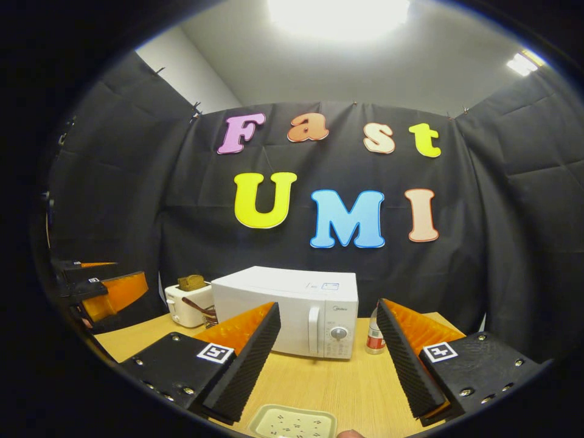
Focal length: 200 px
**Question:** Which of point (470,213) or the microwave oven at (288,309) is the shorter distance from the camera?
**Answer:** The microwave oven at (288,309)

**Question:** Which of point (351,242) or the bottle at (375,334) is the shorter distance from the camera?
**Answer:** The bottle at (375,334)

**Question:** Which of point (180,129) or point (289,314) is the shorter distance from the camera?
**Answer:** Point (289,314)

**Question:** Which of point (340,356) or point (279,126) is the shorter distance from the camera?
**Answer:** Point (340,356)

